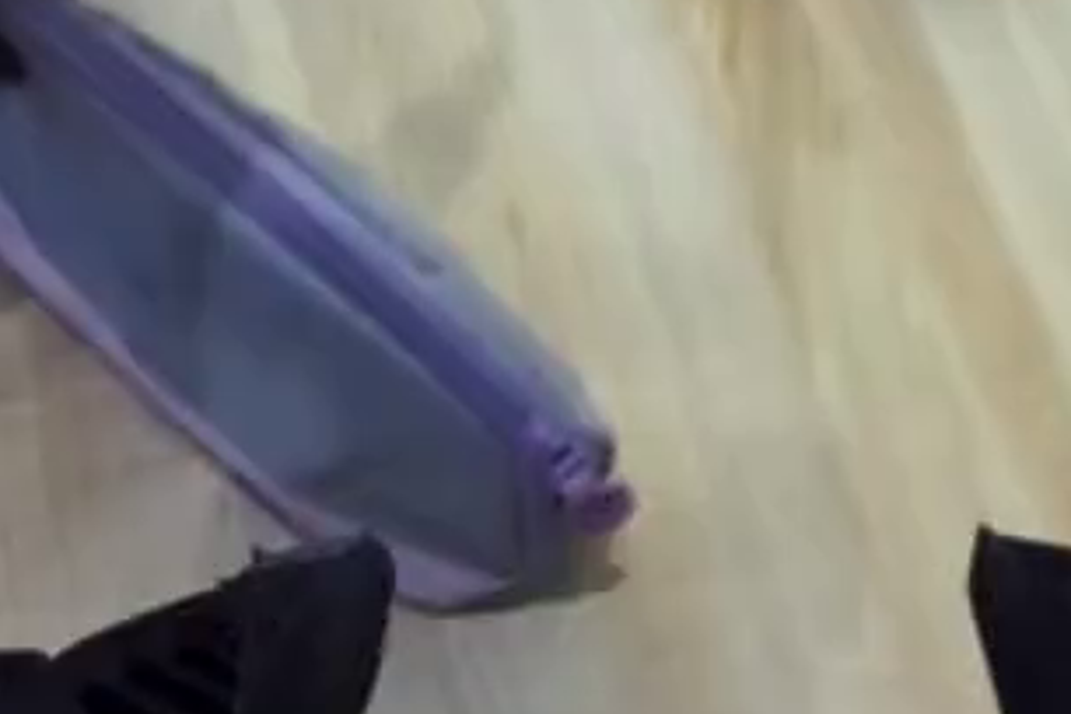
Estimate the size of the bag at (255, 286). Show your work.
Real span ≈ 18.9 cm
Endpoints: (24, 80), (570, 567)
Span in pixels = √((570 − 24)² + (567 − 80)²) = 732 px
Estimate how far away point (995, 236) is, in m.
0.454
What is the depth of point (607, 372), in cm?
40.2
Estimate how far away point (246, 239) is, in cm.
29.1
